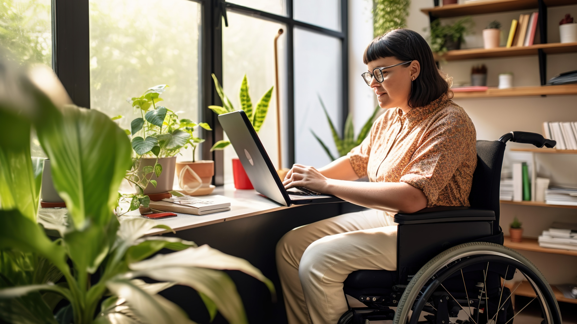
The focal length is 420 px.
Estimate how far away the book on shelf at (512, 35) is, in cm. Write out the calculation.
Edges: (515, 19), (508, 47)
Physical span: about 18.3 cm
Span in the image = sqrt((515 - 508)^2 + (47 - 19)^2) = 29 px
Distance from the camera = focal length * physical span / span in the image = 420 * 18.3 / 29 = 265.0 cm
